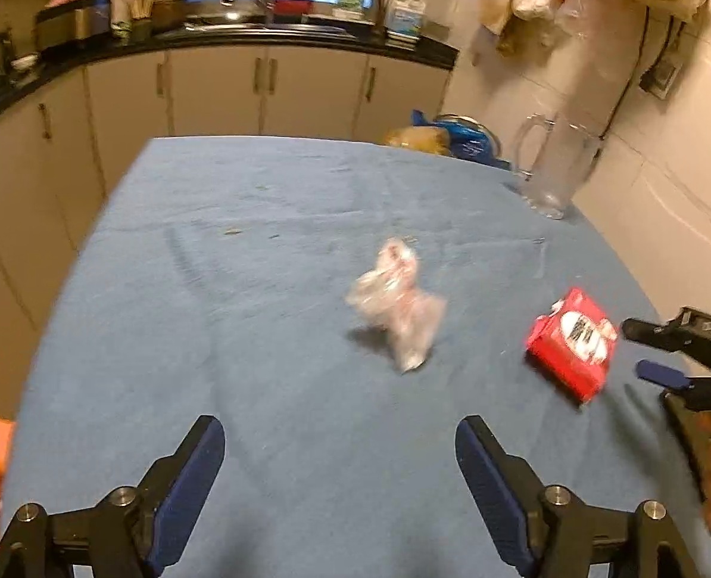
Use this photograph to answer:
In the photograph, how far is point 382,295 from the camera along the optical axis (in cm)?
24.1

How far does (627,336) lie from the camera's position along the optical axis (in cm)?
23.7

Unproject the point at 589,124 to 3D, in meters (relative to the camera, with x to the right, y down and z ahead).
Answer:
(0.531, -0.386, 0.649)

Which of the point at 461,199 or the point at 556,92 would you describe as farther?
the point at 556,92

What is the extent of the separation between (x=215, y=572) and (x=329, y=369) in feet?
0.480

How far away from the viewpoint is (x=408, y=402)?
23.1 centimetres

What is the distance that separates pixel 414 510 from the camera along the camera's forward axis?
0.179 meters

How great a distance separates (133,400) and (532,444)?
271 mm

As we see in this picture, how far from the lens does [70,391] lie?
0.178 m

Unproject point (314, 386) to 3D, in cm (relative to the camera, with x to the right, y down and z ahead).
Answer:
(-2.6, 6.2, 22.6)

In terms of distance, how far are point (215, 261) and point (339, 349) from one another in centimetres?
12.8

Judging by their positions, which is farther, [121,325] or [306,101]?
[306,101]

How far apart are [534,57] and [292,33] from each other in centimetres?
83.6

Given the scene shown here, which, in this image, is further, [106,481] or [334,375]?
[334,375]

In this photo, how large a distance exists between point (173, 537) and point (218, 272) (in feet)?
0.789

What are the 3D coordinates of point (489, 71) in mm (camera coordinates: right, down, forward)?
(449, -737, 1012)

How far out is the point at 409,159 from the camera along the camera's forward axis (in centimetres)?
51.2

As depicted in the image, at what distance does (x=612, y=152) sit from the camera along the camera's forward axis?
0.599 m

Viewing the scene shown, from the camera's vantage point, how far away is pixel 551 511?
0.059 metres

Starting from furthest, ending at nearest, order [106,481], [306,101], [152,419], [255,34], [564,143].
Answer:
1. [306,101]
2. [255,34]
3. [564,143]
4. [152,419]
5. [106,481]

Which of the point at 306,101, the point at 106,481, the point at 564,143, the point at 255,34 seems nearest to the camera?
the point at 106,481

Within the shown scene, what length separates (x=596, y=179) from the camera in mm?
657

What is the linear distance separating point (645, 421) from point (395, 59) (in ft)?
4.522
